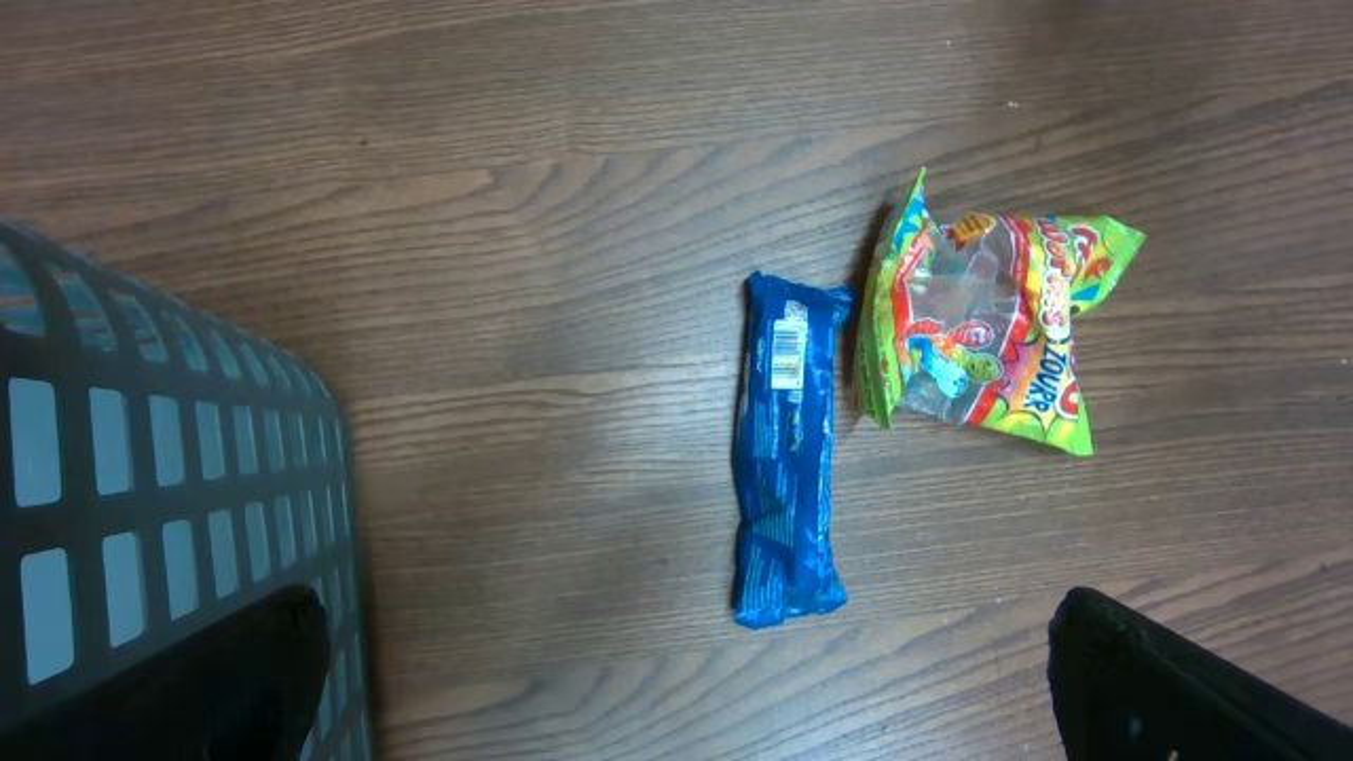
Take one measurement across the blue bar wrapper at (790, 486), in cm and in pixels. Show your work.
Physical span: about 17.6 cm
Opposite edges: (789, 616), (794, 284)
Span in pixels = sqrt((794 - 789)^2 + (616 - 284)^2) = 332 px
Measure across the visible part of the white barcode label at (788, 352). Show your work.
Physical span: about 3.7 cm
Opposite edges: (786, 389), (790, 320)
Span in pixels = sqrt((790 - 786)^2 + (389 - 320)^2) = 69 px
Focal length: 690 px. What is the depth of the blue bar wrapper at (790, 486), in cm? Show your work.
Distance from the camera = focal length * physical span / span in pixels = 690 * 17.6 / 332 = 36.6 cm
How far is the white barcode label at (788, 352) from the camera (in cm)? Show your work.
Distance from the camera = focal length * physical span / span in pixels = 690 * 3.7 / 69 = 37.0 cm
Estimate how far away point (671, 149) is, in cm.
39.5
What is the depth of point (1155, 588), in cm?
39.6
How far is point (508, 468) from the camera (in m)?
0.379
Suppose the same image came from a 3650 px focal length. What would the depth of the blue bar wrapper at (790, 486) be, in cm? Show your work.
Distance from the camera = focal length * physical span / span in pixels = 3650 * 17.6 / 332 = 193.5 cm
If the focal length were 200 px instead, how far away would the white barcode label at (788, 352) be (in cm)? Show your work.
Distance from the camera = focal length * physical span / span in pixels = 200 * 3.7 / 69 = 10.7 cm
